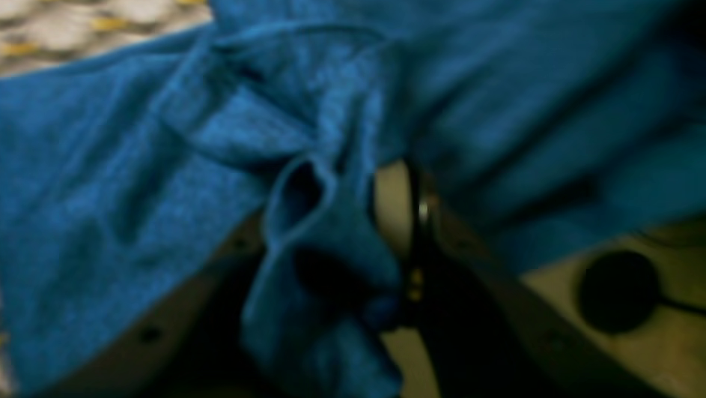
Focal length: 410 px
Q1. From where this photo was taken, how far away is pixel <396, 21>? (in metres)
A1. Around 0.159 metres

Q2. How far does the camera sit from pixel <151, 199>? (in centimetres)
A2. Around 13.6 centimetres

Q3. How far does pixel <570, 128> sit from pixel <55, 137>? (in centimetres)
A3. Around 18.4 centimetres

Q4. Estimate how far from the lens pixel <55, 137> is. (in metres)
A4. Around 0.143 metres

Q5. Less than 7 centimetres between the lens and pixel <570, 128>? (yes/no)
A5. No

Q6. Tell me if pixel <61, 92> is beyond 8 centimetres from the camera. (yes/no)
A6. Yes

